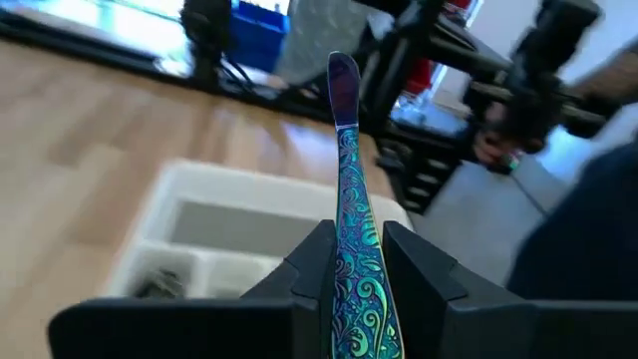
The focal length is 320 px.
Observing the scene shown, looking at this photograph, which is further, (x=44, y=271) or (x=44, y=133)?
(x=44, y=133)

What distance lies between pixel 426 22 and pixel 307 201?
366 millimetres

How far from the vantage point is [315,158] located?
0.586 m

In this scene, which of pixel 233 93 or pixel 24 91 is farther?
pixel 233 93

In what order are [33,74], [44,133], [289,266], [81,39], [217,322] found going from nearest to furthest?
1. [217,322]
2. [289,266]
3. [44,133]
4. [33,74]
5. [81,39]

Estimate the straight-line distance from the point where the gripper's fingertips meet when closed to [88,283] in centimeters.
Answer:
29.4

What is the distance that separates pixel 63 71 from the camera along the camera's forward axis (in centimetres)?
53.9

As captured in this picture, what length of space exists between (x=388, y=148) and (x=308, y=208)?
0.332m

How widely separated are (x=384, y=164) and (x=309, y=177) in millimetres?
178

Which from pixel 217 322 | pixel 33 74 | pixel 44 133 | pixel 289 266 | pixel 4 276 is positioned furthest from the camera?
pixel 33 74

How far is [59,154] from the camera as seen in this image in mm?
394

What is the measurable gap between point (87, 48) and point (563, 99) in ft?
2.672

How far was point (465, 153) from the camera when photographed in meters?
0.771

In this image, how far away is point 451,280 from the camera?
66mm

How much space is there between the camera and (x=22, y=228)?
0.307 meters

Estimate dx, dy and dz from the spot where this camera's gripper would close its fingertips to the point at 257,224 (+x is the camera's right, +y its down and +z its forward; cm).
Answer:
(-9.2, 3.4, 30.1)

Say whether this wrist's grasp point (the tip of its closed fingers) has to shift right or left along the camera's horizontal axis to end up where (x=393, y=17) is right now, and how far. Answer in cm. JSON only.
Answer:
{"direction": "right", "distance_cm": 12.4}

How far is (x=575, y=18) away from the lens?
1.434ft

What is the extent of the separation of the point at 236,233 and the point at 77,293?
15.9cm

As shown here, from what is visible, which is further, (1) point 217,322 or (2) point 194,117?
(2) point 194,117

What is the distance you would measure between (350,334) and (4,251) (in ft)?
1.194

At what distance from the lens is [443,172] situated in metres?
0.787

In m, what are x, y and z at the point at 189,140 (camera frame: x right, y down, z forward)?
(-0.207, -0.067, 0.505)

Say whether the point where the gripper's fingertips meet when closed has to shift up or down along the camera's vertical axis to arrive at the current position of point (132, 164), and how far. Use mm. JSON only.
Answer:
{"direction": "up", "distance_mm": 44}

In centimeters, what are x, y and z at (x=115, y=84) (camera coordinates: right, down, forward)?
(-36.1, -17.2, 55.9)

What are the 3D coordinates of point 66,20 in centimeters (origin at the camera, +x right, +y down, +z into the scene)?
(-50.5, -32.1, 63.1)

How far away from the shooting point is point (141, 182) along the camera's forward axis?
1.313ft
